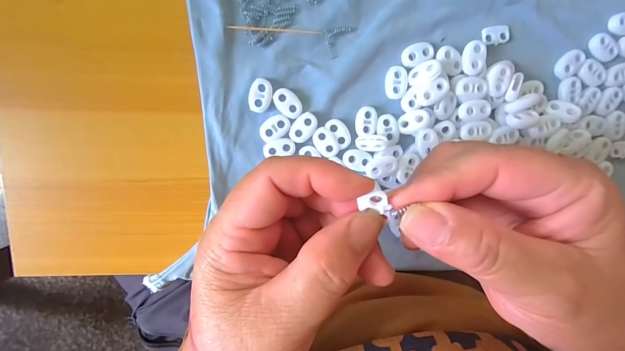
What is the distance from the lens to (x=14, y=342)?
0.751 metres

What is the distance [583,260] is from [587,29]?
20.6 centimetres

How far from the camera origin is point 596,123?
0.229 meters

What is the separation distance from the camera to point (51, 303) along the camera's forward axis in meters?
0.731

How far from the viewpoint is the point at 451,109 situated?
8.35 inches

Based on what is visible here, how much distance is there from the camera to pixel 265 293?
0.365 ft

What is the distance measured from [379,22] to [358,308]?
0.196m

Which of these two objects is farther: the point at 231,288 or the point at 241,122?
the point at 241,122

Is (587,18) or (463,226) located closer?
(463,226)

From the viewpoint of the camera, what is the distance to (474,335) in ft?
0.569

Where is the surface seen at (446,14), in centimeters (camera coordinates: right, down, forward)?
(9.2, -11.2, 20.8)

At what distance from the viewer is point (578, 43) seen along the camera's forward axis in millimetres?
223

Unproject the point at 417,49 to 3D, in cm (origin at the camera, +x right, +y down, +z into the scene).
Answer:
(7.2, -8.7, 20.6)

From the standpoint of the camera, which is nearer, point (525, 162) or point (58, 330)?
point (525, 162)

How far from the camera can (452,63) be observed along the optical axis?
209mm

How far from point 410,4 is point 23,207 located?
0.299 meters

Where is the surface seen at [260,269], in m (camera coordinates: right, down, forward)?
(-0.021, 0.038, 0.115)

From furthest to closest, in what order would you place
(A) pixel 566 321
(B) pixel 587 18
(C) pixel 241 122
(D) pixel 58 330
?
(D) pixel 58 330
(B) pixel 587 18
(C) pixel 241 122
(A) pixel 566 321

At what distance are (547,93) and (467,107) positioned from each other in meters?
0.075

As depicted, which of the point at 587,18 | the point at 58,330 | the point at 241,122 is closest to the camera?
the point at 241,122

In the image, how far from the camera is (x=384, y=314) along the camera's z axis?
7.59 inches

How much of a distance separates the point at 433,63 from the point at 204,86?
15.3cm

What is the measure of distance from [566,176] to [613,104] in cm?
18.5
